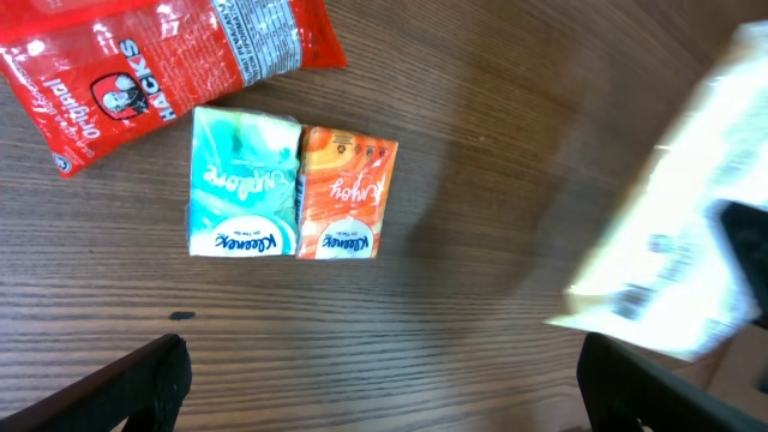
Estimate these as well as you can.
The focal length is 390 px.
Query: If this photo were flipped top to bottom, which half would the part of the red snack bag at (113, 64) appear in, left or right?
Result: left
Query: Relative to the red snack bag at (113, 64), is steering to the right a move away from or toward it?
Result: away from
